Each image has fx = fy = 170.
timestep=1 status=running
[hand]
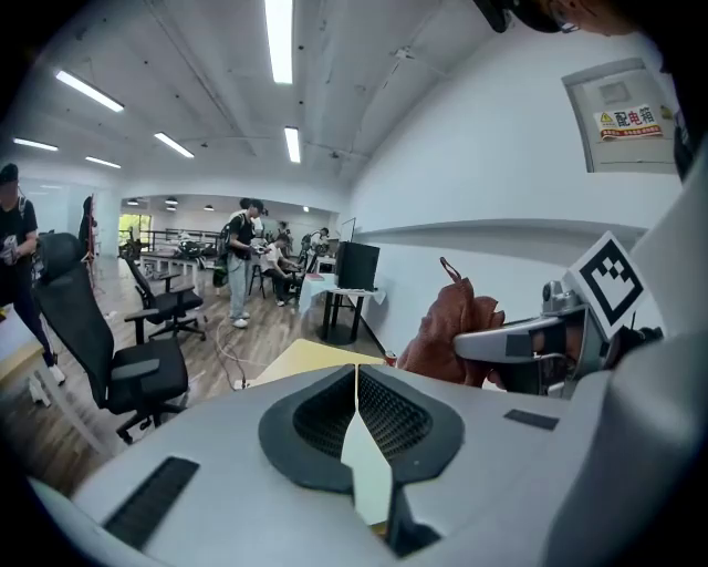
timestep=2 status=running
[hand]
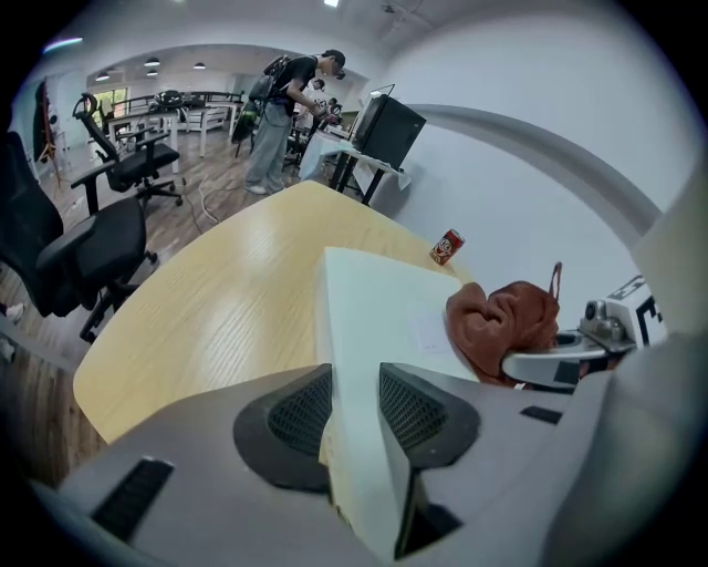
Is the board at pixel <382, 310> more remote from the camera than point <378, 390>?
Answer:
yep
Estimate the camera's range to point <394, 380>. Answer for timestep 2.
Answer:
About 0.1 meters from the camera.
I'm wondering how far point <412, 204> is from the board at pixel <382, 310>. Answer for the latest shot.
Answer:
Around 1.6 meters.
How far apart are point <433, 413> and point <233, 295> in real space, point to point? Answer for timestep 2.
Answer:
Approximately 0.2 meters.
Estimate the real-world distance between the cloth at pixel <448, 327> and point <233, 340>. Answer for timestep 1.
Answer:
approx 2.2 meters
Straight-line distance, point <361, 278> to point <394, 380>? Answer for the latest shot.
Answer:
About 0.1 meters.
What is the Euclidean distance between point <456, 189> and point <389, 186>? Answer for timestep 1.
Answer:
~1.3 meters
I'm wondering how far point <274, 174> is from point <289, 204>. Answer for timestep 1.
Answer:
I get 0.9 meters.
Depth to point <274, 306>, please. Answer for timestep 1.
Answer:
The camera is 2.8 meters from point <274, 306>.
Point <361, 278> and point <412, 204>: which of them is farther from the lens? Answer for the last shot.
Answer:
I'd go with point <412, 204>.
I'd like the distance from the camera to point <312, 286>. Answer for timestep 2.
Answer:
I'd estimate 0.2 meters.
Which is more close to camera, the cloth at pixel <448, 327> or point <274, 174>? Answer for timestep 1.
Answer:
The cloth at pixel <448, 327> is closer to the camera.
